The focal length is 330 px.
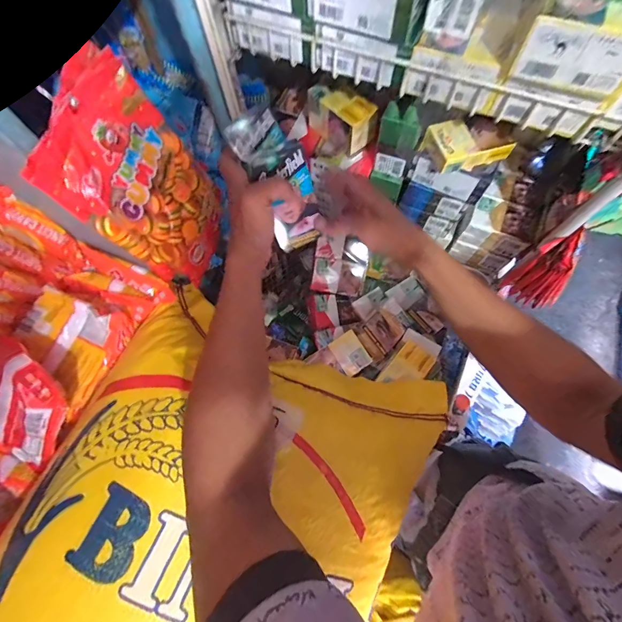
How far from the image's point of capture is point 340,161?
468mm

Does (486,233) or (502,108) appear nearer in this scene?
(502,108)

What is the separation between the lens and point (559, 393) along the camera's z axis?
0.33 m

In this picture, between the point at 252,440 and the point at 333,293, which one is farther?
the point at 333,293

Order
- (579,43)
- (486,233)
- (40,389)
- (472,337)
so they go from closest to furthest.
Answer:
(579,43) < (40,389) < (472,337) < (486,233)

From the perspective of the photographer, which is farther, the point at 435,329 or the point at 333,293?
the point at 333,293

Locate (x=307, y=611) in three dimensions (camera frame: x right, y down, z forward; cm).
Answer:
(-0.2, 15.3, 16.6)

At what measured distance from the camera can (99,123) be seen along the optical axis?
27.0 centimetres

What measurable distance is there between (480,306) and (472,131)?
0.709 feet

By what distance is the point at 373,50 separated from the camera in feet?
1.06

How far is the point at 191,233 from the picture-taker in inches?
15.01

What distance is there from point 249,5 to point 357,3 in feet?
0.40

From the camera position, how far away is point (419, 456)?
371mm

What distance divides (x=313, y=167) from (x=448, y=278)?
0.26 meters

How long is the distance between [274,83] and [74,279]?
439 millimetres

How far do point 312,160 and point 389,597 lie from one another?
89.0 cm

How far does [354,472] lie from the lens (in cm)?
32.4

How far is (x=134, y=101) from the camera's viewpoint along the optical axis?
0.29 metres

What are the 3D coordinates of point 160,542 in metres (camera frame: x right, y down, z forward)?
(-0.123, 0.189, 0.267)

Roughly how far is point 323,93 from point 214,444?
44.4 cm

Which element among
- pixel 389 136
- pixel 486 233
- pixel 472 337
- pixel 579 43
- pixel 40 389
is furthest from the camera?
pixel 486 233

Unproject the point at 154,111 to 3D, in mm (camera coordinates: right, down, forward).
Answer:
(-148, -190, 310)

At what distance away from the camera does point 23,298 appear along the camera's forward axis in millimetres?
364
